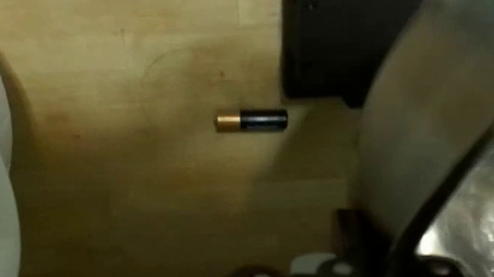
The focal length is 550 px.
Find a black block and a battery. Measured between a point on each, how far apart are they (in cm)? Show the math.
Black block: at (332, 21), depth ≈ 33.0 cm
Battery: at (254, 120), depth ≈ 38.2 cm
Difference in the image plane ≈ 7.1 cm
Depth difference = 38.2 - 33.0 = 5.2 cm
Distance = sqrt(difference in the image plane^2 + depth difference^2) = sqrt(7.1^2 + 5.2^2) = 8.8 cm
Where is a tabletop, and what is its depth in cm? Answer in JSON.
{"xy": [133, 58], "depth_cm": 35.9}
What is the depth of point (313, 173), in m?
0.415
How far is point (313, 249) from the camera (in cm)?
45.3
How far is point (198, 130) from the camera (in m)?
0.390
